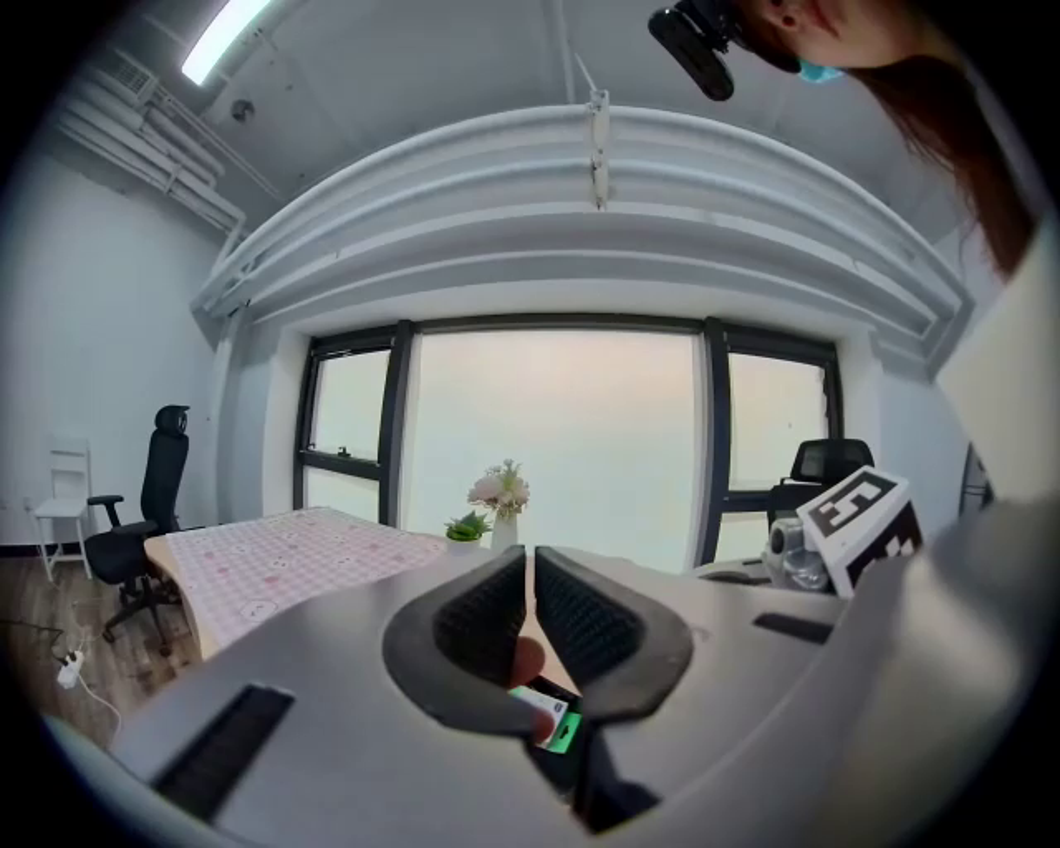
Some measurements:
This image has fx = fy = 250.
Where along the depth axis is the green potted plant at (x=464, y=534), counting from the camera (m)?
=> 0.676
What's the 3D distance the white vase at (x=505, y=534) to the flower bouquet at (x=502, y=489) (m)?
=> 0.137
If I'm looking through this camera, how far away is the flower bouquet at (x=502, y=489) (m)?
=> 0.630
